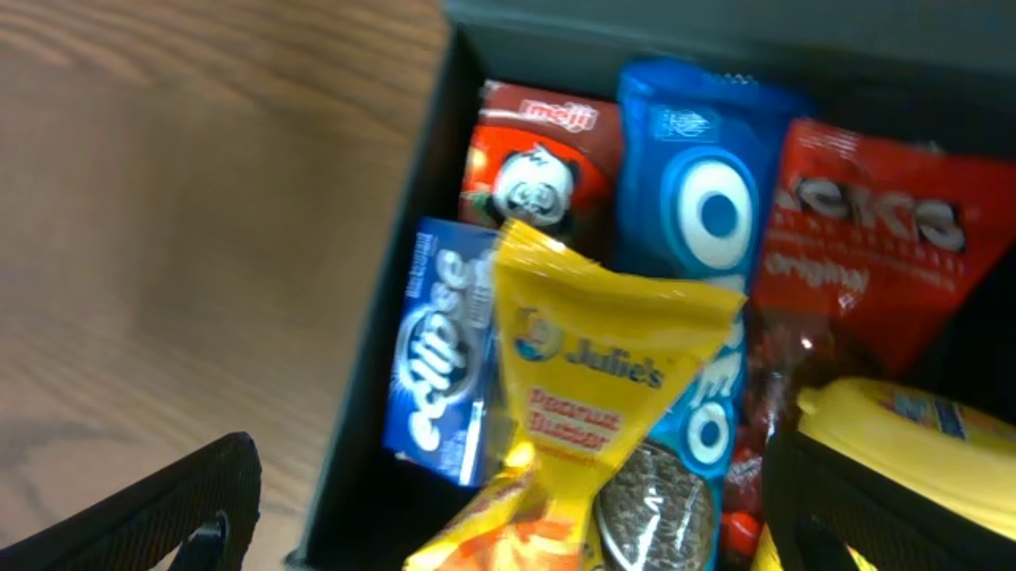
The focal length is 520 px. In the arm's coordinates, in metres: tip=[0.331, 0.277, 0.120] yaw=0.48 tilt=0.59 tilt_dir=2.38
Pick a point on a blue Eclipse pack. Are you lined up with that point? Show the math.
Blue Eclipse pack: at (445, 373)
Going straight down, the gripper lands at: (533, 440)
Gap right in the picture ≈ -0.030 m
Gap up in the picture ≈ 0.016 m
Picture right, in the arm's axes = (cos(yaw), sin(yaw)) = (cos(0.48), sin(0.48)) = (0.887, 0.462)
Picture up, in the arm's axes = (-sin(yaw), cos(yaw)) = (-0.462, 0.887)
Move = gap right × picture right + gap up × picture up = -0.030 × (0.887, 0.462) + 0.016 × (-0.462, 0.887) = (-0.034, 0.000) m
New position = tip + move = (0.331, 0.277) + (-0.034, 0.000) = (0.297, 0.277) m
Length of the move = √((-0.034)² + 0.000²) = 0.034 m
Lined up (within 0.02 m)? 0.034 ≥ 0.02, so no
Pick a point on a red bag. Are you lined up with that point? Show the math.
Red bag: at (851, 272)
Going straight down, the gripper lands at: (533, 440)
Gap right in the picture ≈ 0.092 m
Gap up in the picture ≈ 0.048 m
Picture right, in the arm's axes = (cos(yaw), sin(yaw)) = (cos(0.48), sin(0.48)) = (0.887, 0.462)
Picture up, in the arm's axes = (-sin(yaw), cos(yaw)) = (-0.462, 0.887)
Move = gap right × picture right + gap up × picture up = 0.092 × (0.887, 0.462) + 0.048 × (-0.462, 0.887) = (0.059, 0.085) m
New position = tip + move = (0.331, 0.277) + (0.059, 0.085) = (0.390, 0.362) m
Length of the move = √(0.059² + 0.085²) = 0.103 m
Lined up (within 0.02 m)? 0.103 ≥ 0.02, so no
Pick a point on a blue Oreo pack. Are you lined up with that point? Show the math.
Blue Oreo pack: at (708, 206)
Going straight down, the gripper lands at: (533, 440)
Gap right in the picture ≈ 0.046 m
Gap up in the picture ≈ 0.063 m
Picture right, in the arm's axes = (cos(yaw), sin(yaw)) = (cos(0.48), sin(0.48)) = (0.887, 0.462)
Picture up, in the arm's axes = (-sin(yaw), cos(yaw)) = (-0.462, 0.887)
Move = gap right × picture right + gap up × picture up = 0.046 × (0.887, 0.462) + 0.063 × (-0.462, 0.887) = (0.012, 0.077) m
New position = tip + move = (0.331, 0.277) + (0.012, 0.077) = (0.343, 0.354) m
Length of the move = √(0.012² + 0.077²) = 0.078 m
Lined up (within 0.02 m)? 0.078 ≥ 0.02, so no
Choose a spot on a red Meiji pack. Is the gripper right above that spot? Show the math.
Red Meiji pack: at (537, 159)
Going straight down, the gripper lands at: (533, 440)
Gap right in the picture ≈ -0.003 m
Gap up in the picture ≈ 0.085 m
Picture right, in the arm's axes = (cos(yaw), sin(yaw)) = (cos(0.48), sin(0.48)) = (0.887, 0.462)
Picture up, in the arm's axes = (-sin(yaw), cos(yaw)) = (-0.462, 0.887)
Move = gap right × picture right + gap up × picture up = -0.003 × (0.887, 0.462) + 0.085 × (-0.462, 0.887) = (-0.042, 0.074) m
New position = tip + move = (0.331, 0.277) + (-0.042, 0.074) = (0.289, 0.351) m
Length of the move = √((-0.042)² + 0.074²) = 0.085 m
Lined up (within 0.02 m)? 0.085 ≥ 0.02, so no
